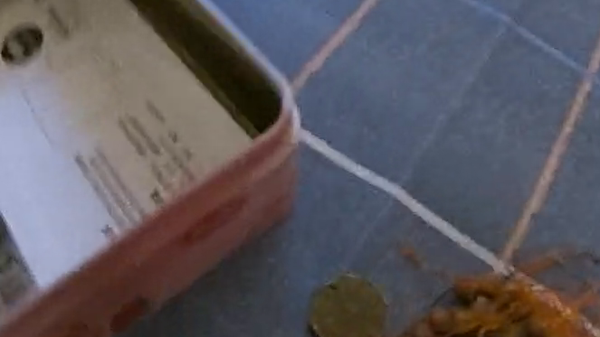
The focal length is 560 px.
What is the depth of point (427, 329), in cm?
14.9
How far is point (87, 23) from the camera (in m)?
0.196
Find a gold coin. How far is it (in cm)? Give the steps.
Location: (347, 316)
Endpoints: (312, 334), (384, 298)
Span in pixels = √((384 - 312)² + (334 - 298)²) = 80 px
Actual span ≈ 2.4 cm
Depth = focal length · actual span / span in pixels = 560 · 2.4 / 80 = 16.8 cm
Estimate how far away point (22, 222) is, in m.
0.167
